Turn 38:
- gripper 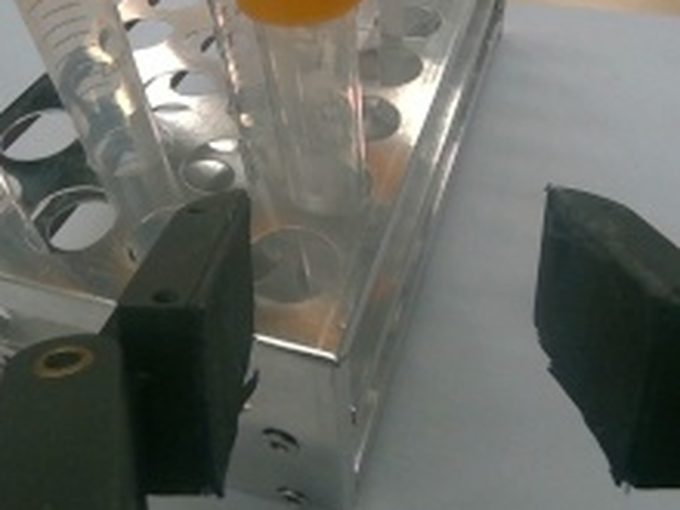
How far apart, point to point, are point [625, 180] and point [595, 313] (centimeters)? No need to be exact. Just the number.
18
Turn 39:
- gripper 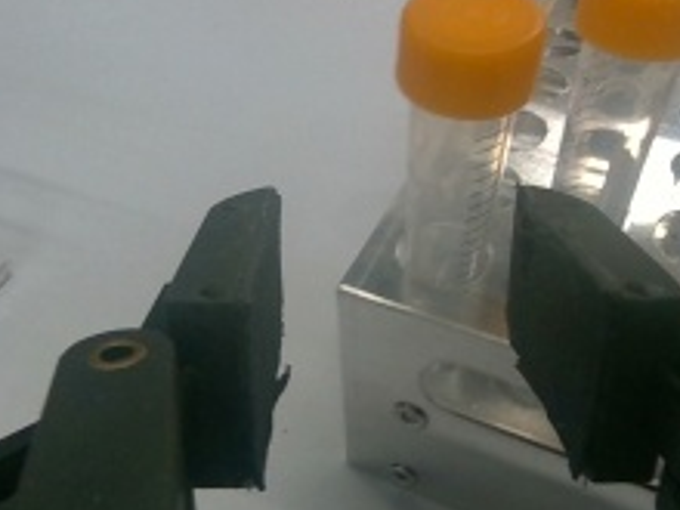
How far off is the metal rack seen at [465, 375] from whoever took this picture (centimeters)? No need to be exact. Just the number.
14
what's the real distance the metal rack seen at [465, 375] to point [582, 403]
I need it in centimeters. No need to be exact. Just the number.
6
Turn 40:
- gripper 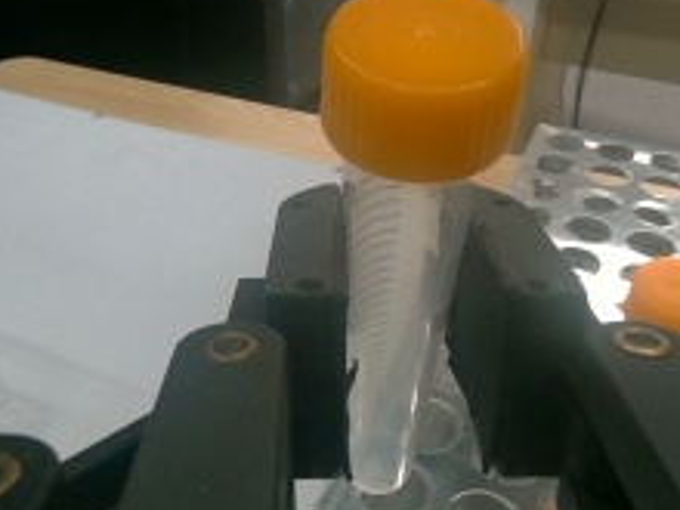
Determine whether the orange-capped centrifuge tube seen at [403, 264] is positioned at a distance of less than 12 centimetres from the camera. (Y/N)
Y.
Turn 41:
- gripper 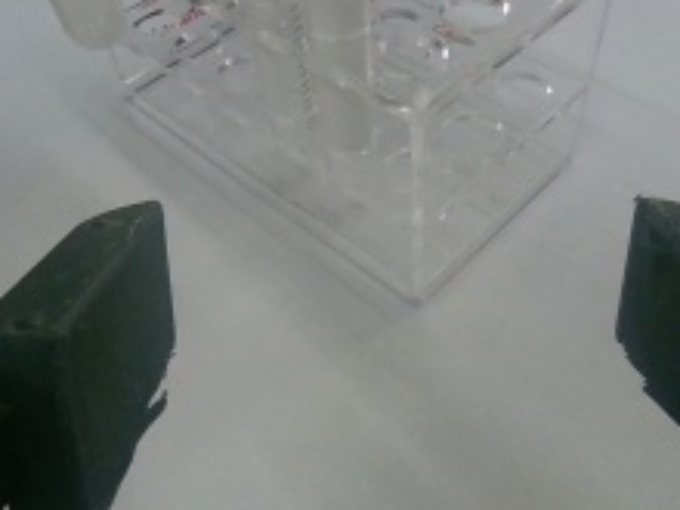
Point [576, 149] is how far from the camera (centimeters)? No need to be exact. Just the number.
23
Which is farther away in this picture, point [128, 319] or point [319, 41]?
point [319, 41]
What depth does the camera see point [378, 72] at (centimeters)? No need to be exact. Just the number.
16
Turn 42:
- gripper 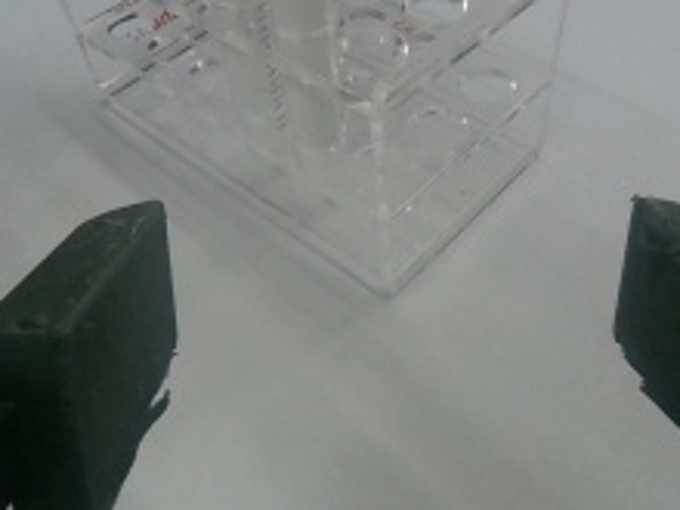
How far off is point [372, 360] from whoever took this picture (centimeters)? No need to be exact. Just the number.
19
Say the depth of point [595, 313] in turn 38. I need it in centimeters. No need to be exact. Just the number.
9
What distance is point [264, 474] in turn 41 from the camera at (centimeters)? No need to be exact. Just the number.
17
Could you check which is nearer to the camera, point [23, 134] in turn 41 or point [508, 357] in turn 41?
point [508, 357] in turn 41
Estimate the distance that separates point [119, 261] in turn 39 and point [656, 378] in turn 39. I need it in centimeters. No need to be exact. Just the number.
20
